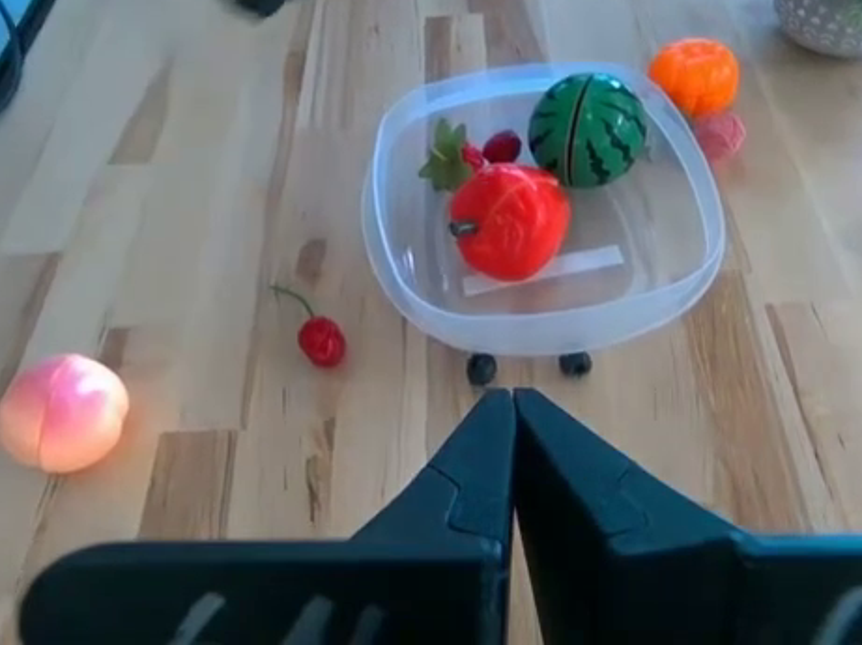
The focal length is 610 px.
gripper opening for the red tomato @ (509, 219): 6.1 cm.
the green melon @ (584, 118) camera distance: 32.0 cm.
farther one between the strawberry @ (453, 157) and the red tomato @ (509, 219): The strawberry.
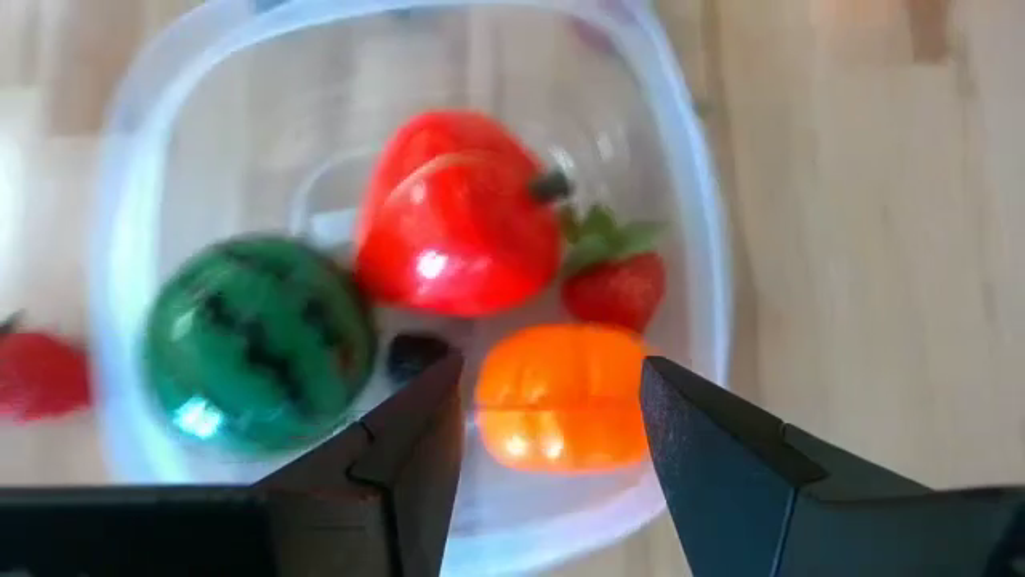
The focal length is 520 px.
gripper opening for the red pepper @ (457, 209): 5.6 cm.
the red pepper @ (457, 209) camera distance: 13.2 cm.
farther one between the strawberry @ (617, 289) and the green melon @ (257, 361): The strawberry.
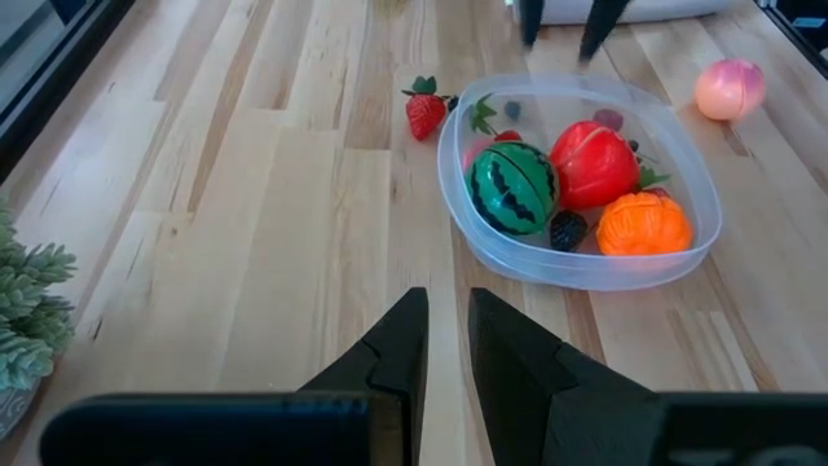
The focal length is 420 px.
gripper opening for the striped green melon @ (512, 190): 5.0 cm.
the grey-green plant @ (27, 311) camera distance: 17.0 cm.
farther one between the wooden table @ (233, 206) and the pink peach @ (731, 88): The pink peach.
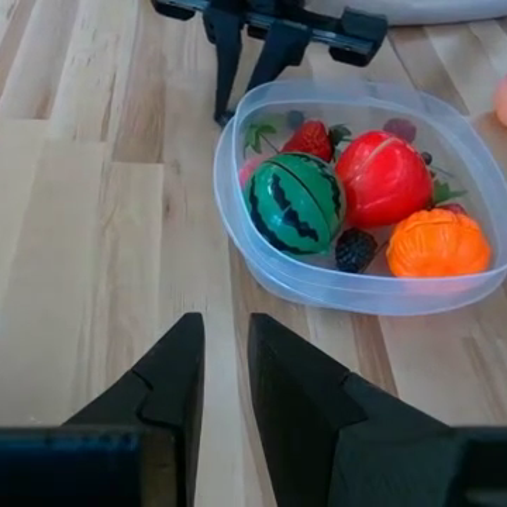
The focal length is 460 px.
gripper opening for the watermelon ball @ (296, 203): 4.8 cm.
the watermelon ball @ (296, 203) camera distance: 23.8 cm.
